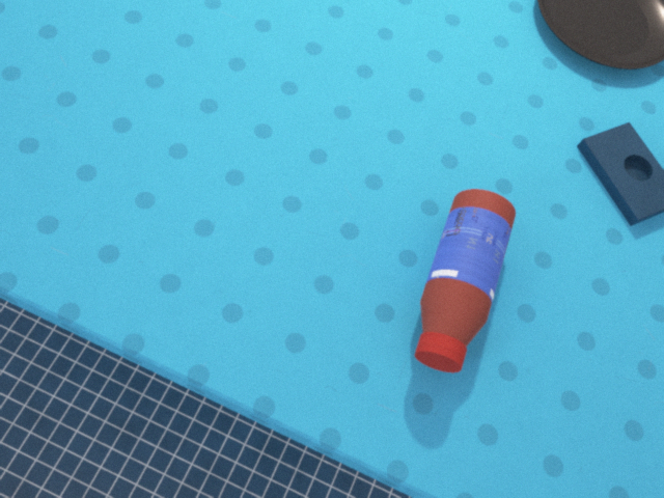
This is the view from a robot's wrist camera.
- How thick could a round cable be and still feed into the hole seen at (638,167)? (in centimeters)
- Approx. 2 cm
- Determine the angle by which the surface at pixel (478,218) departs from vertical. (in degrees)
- Approx. 75 deg
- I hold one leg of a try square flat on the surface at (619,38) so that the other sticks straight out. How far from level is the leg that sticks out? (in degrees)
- Approx. 90 deg
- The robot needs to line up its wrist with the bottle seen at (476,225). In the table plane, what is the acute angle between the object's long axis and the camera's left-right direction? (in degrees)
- Approx. 70 deg
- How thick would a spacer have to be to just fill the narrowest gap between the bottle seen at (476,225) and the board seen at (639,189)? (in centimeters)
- Approx. 10 cm
